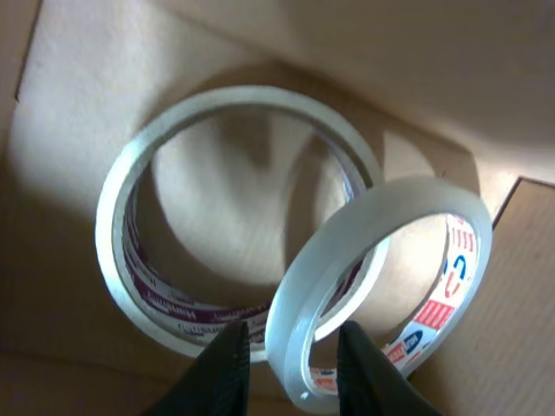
(1) How far away is the white tape roll near x=412, y=198 from the hand's fingertips, in meters?
Solution: Looks like 0.052 m.
